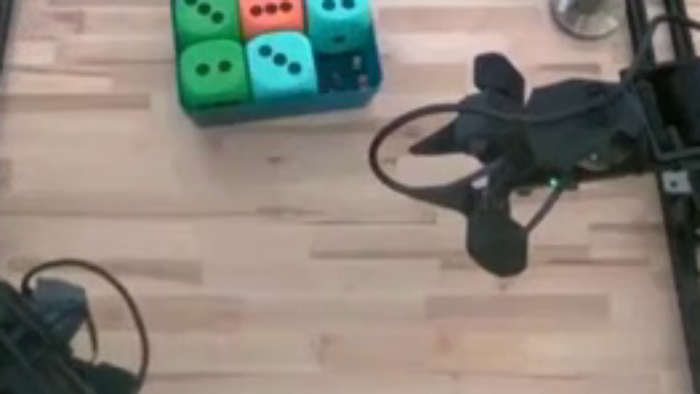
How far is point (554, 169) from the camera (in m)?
0.67
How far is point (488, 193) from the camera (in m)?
0.71
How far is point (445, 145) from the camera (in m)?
0.77
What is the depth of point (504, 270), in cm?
68.9
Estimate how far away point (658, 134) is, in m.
0.61
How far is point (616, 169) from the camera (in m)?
0.65
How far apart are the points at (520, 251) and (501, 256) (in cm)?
3.1
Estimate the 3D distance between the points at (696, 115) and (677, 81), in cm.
3.0
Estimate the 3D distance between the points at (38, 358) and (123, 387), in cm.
13.0
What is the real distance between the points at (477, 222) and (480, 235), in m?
0.01
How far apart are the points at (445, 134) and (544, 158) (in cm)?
10.7
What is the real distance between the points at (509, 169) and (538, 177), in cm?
5.5
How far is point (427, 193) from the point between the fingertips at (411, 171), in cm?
3.7
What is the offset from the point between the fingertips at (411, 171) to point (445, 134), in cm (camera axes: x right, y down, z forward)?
2.8, -3.5, -1.8
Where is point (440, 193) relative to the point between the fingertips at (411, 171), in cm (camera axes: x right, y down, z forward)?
1.9, 1.4, -4.4
